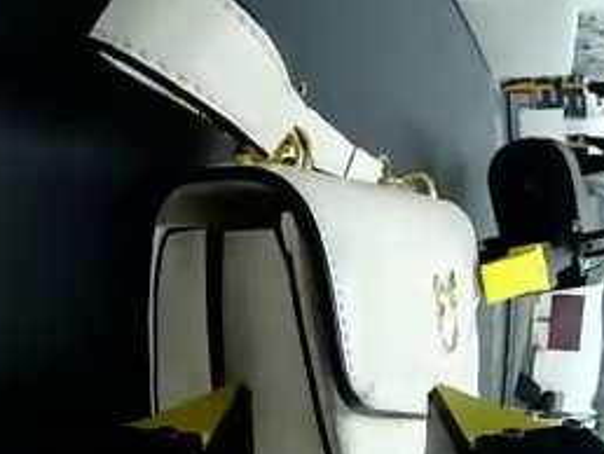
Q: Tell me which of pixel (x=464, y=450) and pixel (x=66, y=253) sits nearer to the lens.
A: pixel (x=464, y=450)
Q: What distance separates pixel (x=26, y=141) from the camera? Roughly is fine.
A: 9 cm
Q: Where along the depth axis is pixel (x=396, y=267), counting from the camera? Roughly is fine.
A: 14 cm
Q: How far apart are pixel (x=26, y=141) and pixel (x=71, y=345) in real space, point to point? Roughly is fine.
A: 5 cm
